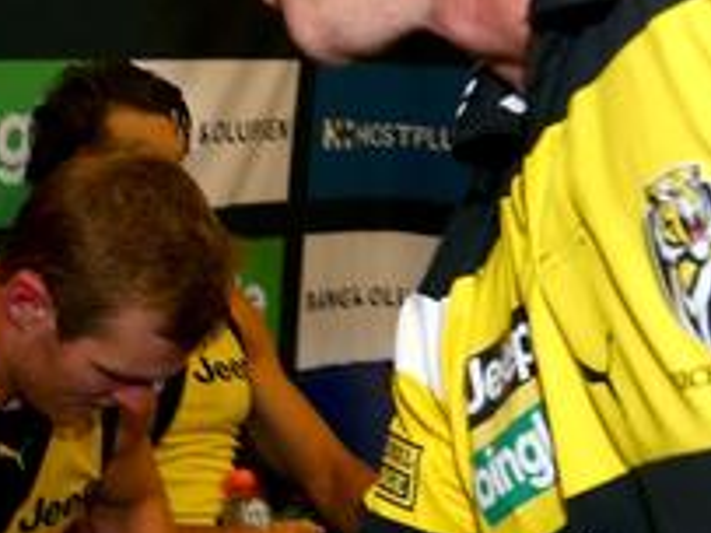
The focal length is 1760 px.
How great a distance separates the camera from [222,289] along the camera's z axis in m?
2.32

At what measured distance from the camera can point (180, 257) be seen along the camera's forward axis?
226 cm

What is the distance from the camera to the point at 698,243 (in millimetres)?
751

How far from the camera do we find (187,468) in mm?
3259

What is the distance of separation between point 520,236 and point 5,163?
2.34m

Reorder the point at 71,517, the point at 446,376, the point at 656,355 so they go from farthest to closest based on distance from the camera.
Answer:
the point at 71,517
the point at 446,376
the point at 656,355

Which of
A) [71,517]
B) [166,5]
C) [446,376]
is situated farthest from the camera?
[166,5]

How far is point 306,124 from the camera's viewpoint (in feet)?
12.4

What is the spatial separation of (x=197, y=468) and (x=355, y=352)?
0.83 meters

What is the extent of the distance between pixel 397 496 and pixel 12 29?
2.19 meters

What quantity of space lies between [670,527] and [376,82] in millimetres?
3184

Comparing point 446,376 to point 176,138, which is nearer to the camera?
point 446,376

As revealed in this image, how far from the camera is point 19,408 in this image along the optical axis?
2.50 m

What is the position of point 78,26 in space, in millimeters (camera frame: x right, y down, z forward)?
(-513, -446, 3236)

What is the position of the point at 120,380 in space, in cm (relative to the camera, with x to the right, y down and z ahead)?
(-31, 15, 233)

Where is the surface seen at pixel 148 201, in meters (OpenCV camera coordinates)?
(-0.27, -0.08, 2.27)

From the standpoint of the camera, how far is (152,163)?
91.8 inches

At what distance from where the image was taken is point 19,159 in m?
3.19

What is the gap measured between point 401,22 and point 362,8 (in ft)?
0.09

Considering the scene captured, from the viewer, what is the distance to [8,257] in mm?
2339

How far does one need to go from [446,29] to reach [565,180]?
0.70 feet

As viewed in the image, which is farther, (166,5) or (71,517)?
(166,5)

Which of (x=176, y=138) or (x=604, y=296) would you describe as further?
(x=176, y=138)
